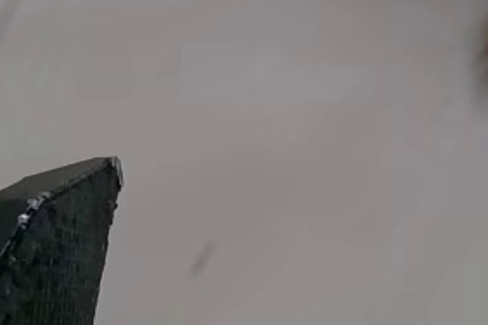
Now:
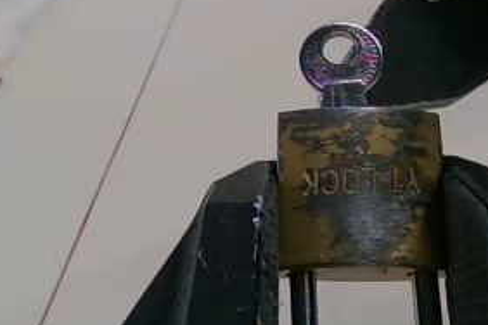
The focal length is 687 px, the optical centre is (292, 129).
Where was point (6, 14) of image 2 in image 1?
out of view
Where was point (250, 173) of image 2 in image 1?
on the gripper
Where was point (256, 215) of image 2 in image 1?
on the gripper
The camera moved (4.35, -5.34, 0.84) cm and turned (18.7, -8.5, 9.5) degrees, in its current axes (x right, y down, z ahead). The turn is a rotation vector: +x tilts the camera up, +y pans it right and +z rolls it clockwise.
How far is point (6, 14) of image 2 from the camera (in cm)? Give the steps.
Same point in image 1: out of view, so can't triangulate
Depth ≈ 55.5 cm
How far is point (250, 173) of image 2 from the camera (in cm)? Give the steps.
Same point in image 1: it moves with the camera, so can't triangulate
Depth ≈ 9.3 cm
